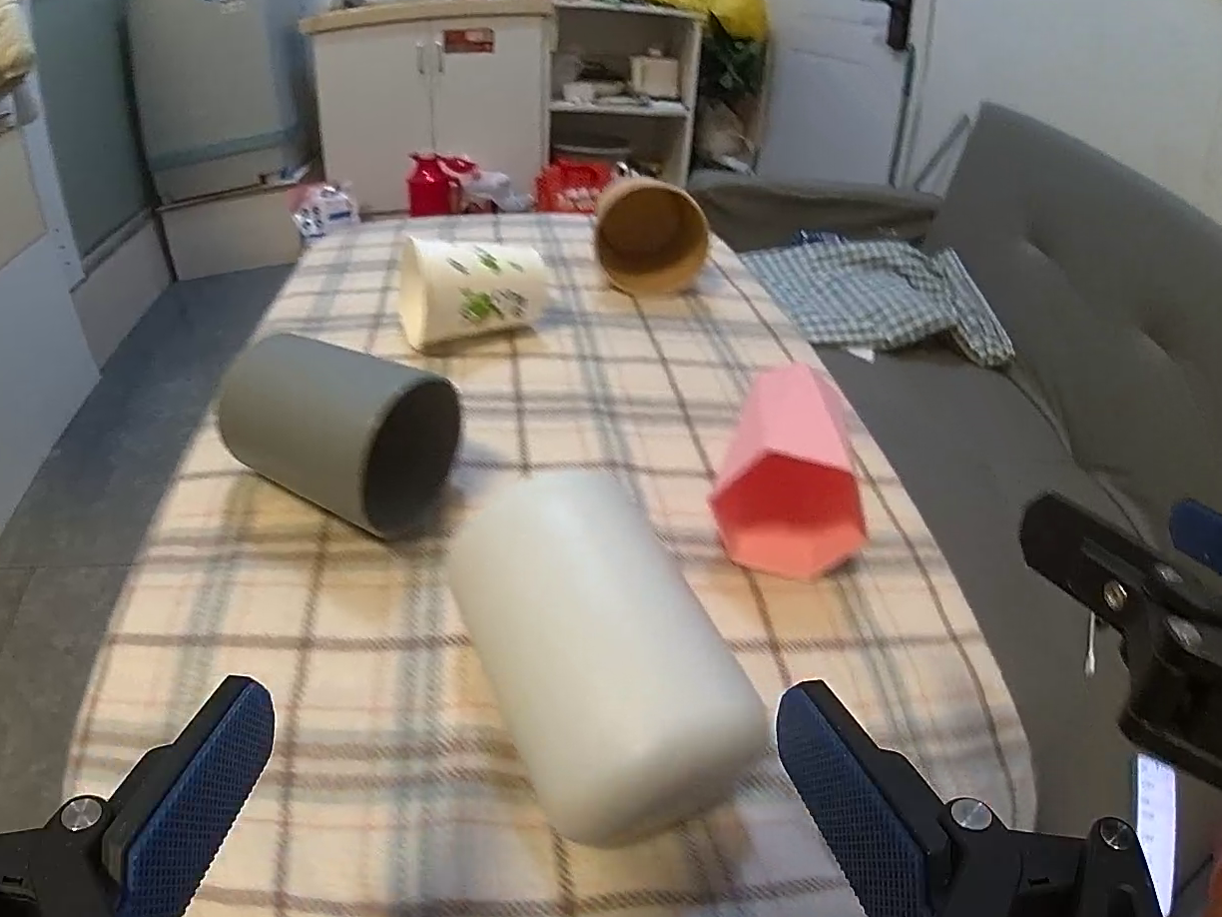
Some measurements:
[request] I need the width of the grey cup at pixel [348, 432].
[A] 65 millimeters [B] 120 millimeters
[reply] [A]
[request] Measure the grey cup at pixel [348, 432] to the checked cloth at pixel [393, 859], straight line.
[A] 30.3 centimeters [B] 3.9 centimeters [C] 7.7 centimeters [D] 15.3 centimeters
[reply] [D]
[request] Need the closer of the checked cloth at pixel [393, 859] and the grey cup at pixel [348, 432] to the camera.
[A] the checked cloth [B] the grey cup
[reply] [A]
